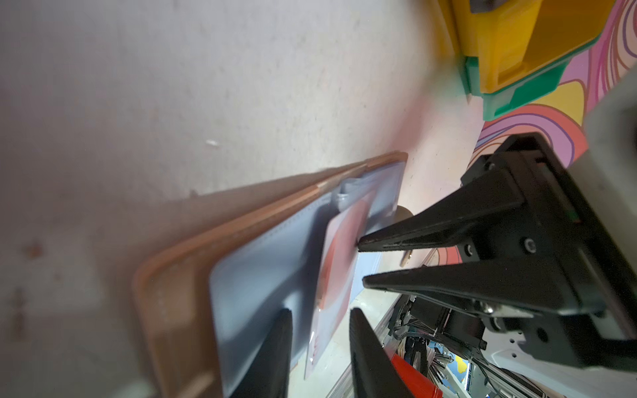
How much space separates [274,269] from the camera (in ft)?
0.268

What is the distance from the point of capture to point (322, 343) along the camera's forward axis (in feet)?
0.427

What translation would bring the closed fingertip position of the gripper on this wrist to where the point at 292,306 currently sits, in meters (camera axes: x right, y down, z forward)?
(-0.011, -0.005, 0.004)

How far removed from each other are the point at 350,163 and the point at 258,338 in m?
0.079

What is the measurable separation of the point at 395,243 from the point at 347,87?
0.087m

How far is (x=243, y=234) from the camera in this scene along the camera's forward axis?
0.226ft

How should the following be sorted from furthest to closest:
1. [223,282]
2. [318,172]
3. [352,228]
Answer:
[352,228]
[318,172]
[223,282]

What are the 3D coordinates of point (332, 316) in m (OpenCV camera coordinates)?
(0.007, 0.065, 0.128)

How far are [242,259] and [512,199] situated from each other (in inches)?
4.74

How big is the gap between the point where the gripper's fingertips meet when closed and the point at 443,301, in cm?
8.1

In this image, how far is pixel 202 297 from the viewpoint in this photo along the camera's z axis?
0.210ft

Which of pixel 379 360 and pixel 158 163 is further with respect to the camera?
pixel 379 360

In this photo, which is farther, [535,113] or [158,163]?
[535,113]

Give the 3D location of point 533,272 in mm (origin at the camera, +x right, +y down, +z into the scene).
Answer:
(88, 29, 92)

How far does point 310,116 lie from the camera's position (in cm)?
7.2

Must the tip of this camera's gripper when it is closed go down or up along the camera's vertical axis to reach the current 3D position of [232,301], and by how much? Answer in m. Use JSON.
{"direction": "up", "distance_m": 0.020}

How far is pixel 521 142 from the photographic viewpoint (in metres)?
0.119

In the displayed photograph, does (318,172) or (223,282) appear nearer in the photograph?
(223,282)

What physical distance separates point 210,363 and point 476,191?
132 millimetres

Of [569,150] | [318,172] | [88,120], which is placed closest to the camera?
[88,120]

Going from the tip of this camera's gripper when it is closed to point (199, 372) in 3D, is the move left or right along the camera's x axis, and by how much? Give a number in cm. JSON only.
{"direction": "left", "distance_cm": 3.8}

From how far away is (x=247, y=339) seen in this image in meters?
0.080

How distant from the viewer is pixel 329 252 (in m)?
0.100

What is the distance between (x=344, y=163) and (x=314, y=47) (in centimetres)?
4.8

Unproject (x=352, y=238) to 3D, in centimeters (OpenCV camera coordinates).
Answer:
(1.7, 2.1, 11.8)

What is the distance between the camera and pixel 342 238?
10.7 centimetres

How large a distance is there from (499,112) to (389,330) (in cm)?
37.5
